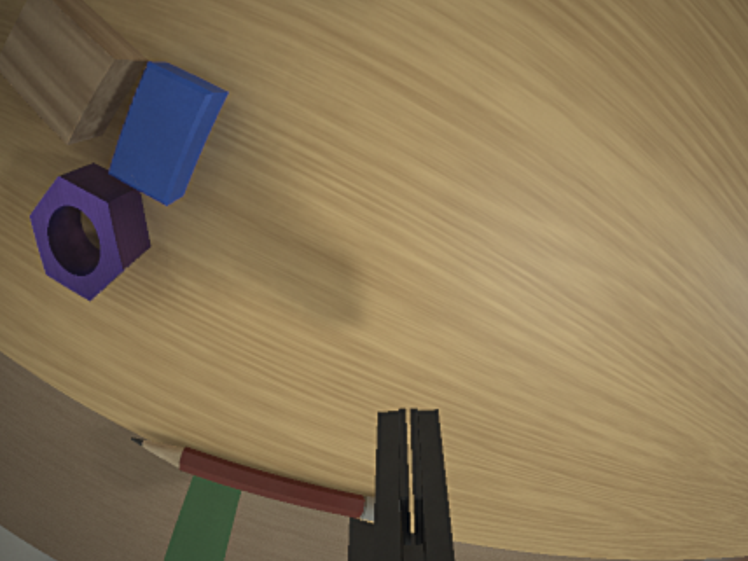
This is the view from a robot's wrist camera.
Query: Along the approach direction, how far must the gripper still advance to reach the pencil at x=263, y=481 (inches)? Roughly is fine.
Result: Around 1 in to go.
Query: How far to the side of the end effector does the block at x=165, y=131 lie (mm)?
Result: Approximately 57 mm left.
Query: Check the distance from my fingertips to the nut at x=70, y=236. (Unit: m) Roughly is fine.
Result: 0.11 m in a straight line.
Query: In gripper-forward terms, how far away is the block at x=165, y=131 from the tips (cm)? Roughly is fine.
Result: Close to 3 cm.
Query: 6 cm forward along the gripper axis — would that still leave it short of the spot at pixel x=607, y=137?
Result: No
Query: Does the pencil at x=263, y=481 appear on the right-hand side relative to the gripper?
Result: No
